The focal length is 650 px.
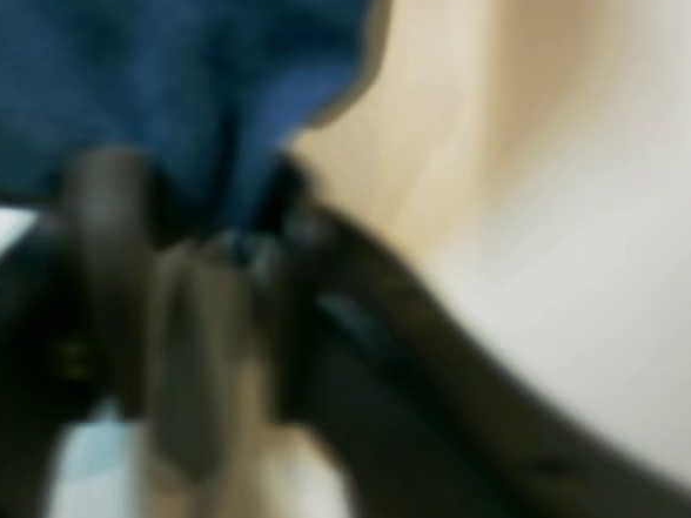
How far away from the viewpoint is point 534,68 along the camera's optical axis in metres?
0.134

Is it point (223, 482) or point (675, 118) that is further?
point (675, 118)

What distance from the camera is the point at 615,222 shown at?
0.133 meters

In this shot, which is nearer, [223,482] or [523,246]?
[223,482]

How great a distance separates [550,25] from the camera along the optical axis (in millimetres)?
137

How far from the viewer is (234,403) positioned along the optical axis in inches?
4.07

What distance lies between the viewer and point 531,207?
129mm

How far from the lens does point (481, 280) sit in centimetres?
12.4

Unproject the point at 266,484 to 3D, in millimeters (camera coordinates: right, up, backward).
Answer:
(-13, -36, -104)

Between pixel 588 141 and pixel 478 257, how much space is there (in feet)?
0.105

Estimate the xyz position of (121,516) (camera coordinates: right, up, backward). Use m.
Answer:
(-0.035, -0.041, -0.098)

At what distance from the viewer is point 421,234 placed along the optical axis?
0.122 m

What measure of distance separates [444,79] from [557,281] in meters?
0.043

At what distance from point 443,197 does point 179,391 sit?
0.195 ft

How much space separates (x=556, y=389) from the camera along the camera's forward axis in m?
0.124

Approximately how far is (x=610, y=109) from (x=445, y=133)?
0.108 ft

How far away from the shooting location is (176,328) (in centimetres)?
10.2

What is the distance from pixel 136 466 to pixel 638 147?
109mm

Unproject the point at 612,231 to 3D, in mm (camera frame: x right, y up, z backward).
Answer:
(47, 5, -132)

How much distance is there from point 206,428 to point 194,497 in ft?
0.036
